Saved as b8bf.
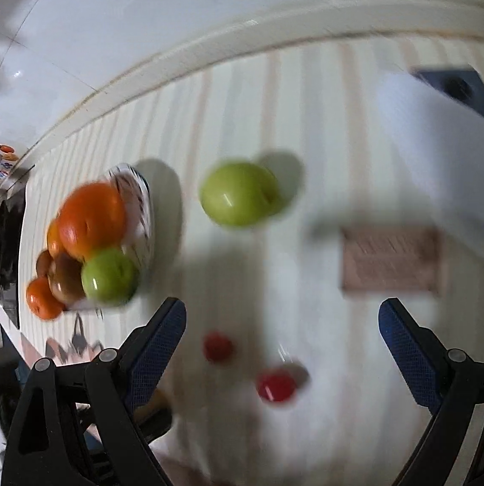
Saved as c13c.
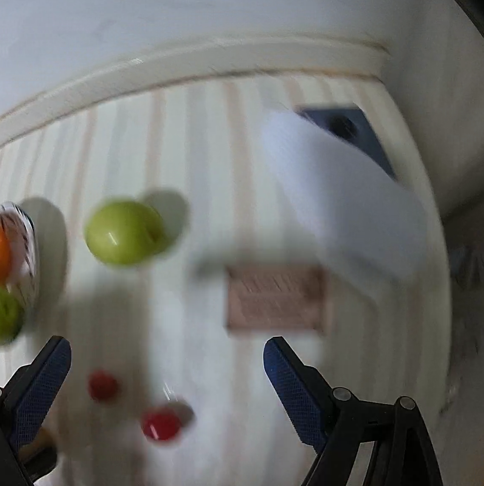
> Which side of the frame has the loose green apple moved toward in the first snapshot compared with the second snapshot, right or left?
right
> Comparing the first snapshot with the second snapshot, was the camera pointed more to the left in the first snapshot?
yes
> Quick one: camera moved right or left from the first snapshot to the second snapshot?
right
